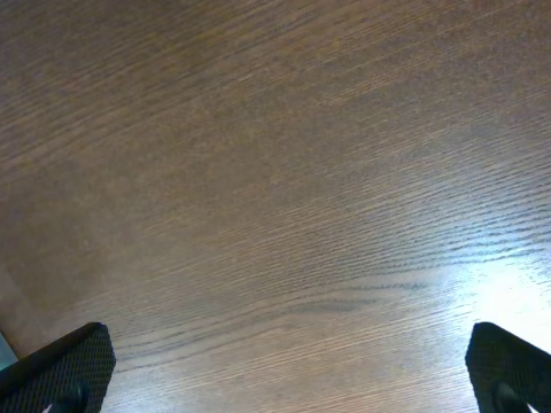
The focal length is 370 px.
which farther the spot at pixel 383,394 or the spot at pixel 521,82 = the spot at pixel 383,394
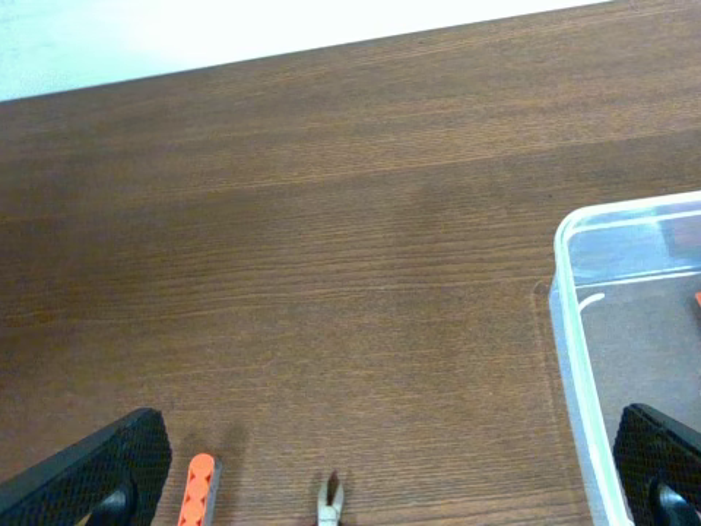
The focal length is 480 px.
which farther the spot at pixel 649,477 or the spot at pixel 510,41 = the spot at pixel 510,41
